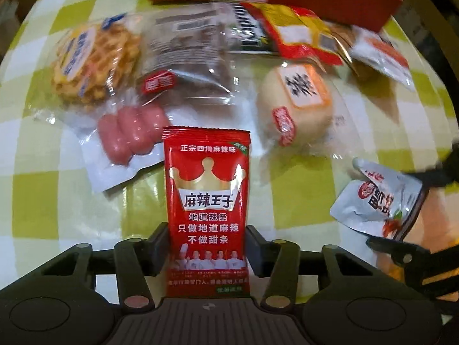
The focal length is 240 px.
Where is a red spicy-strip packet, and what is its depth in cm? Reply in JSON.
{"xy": [208, 183], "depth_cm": 13.9}
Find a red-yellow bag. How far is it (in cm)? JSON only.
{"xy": [299, 36], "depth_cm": 15.5}
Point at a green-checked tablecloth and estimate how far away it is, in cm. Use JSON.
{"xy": [33, 199], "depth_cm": 15.7}
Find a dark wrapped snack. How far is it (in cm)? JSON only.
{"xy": [190, 55], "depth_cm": 15.1}
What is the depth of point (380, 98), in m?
0.19
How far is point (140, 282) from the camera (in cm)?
6.9
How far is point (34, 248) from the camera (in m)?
0.15
